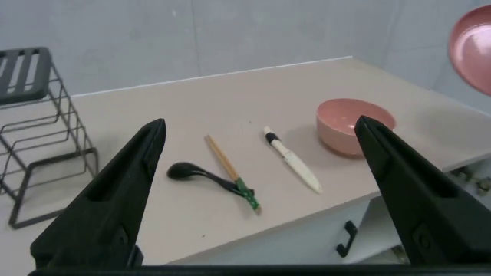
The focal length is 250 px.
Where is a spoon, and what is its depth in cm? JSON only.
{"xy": [182, 169], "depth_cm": 43.6}
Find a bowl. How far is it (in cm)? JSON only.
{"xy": [340, 111], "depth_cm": 55.3}
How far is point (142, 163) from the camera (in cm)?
9.7
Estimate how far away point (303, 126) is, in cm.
59.3
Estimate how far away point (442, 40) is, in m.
1.157
